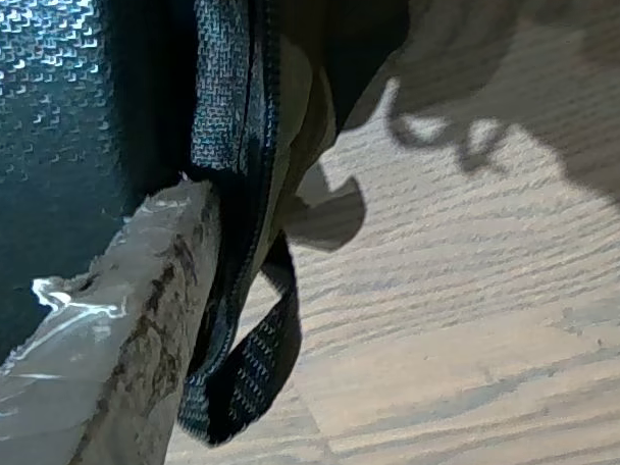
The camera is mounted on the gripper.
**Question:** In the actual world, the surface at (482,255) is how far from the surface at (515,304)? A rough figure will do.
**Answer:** 34 millimetres

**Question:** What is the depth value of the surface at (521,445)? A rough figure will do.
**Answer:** 359 millimetres

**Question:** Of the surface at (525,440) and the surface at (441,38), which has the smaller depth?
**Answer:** The surface at (441,38)

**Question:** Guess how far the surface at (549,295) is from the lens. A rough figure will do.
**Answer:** 299 millimetres

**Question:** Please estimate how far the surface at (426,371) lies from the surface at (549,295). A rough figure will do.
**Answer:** 79 millimetres

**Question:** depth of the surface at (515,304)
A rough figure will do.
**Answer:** 305 millimetres

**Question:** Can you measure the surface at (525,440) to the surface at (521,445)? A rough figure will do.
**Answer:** 6 millimetres

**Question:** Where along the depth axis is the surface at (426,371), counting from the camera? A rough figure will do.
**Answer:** 338 millimetres

